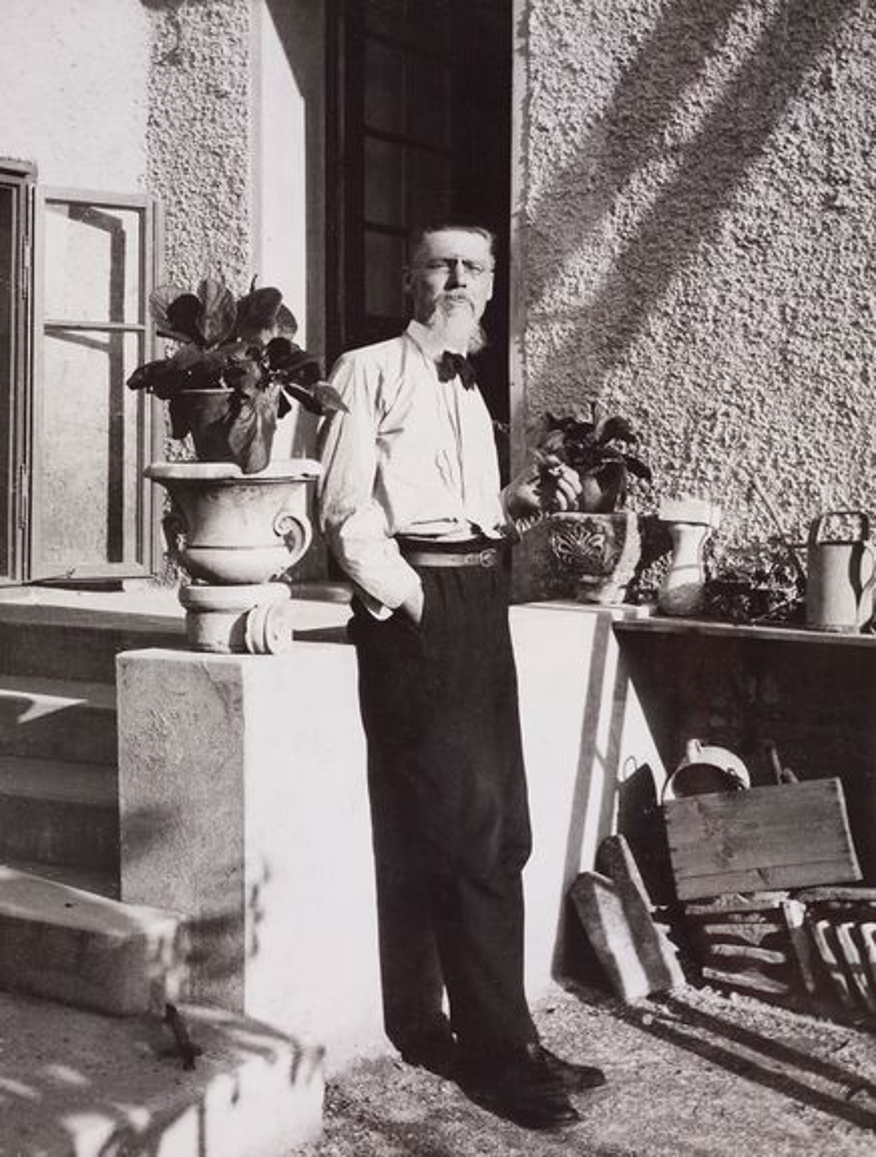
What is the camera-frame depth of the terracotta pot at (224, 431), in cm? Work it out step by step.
Opposite edges: (172, 429), (276, 429)
True span across the line of sight ≈ 27.1 cm
Span in the image = 276 - 172 = 104 px
Focal length ≈ 1480 px
Distance = focal length × true span / span in the image = 1480 × 27.1 / 104 = 385.7 cm
